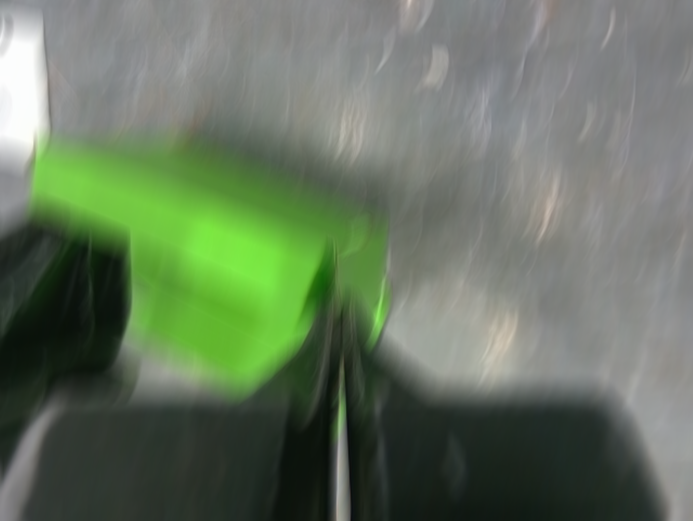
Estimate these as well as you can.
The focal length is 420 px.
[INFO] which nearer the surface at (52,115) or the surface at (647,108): the surface at (647,108)
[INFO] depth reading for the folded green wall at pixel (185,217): 6 in
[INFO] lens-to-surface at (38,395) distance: 6 in
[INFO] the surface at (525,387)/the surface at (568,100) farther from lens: the surface at (525,387)
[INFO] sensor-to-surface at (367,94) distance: 7 in
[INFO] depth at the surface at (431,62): 7 in
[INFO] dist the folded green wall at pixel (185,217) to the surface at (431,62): 5 in
